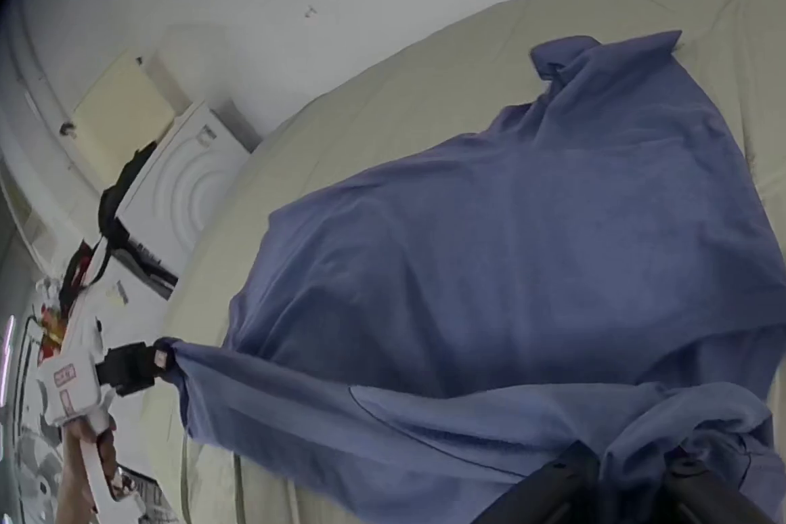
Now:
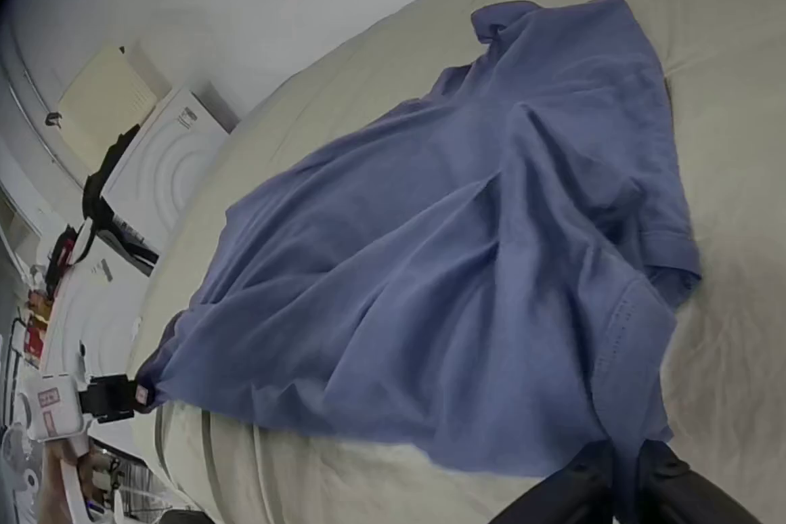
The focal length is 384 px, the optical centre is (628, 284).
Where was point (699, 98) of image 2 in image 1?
out of view
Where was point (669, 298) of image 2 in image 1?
hidden
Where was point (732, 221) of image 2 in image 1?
out of view
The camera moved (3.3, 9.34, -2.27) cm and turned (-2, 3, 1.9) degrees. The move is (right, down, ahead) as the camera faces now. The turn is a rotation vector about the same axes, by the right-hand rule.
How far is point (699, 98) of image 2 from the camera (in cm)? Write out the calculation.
Match in image 1: out of view, so can't triangulate
Depth by eye ≈ 24.0 cm
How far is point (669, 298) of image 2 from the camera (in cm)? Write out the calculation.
Match in image 1: hidden, so can't triangulate
Depth by eye ≈ 17.7 cm
